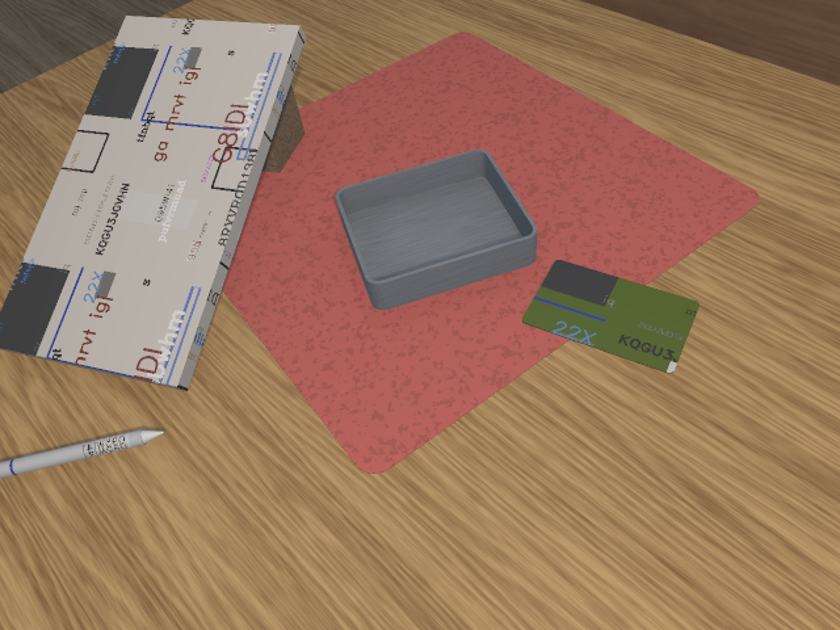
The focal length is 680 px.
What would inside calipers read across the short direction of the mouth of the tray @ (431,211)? Around 8.7 centimeters
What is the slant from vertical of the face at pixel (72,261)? Around 69 deg
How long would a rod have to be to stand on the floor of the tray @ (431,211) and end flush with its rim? Around 2.1 centimeters
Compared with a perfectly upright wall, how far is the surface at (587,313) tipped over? Around 90 deg
